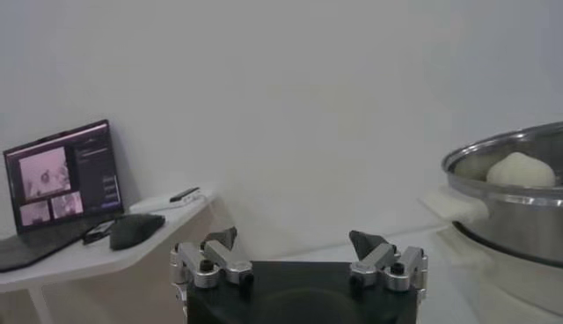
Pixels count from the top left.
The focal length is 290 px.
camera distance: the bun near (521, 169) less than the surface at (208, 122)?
yes

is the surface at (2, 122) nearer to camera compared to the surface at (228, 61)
no

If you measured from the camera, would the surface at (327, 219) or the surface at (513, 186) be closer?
the surface at (513, 186)

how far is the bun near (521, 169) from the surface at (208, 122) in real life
24.1in

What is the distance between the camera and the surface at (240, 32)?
26.3in

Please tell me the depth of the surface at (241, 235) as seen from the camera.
29.2in

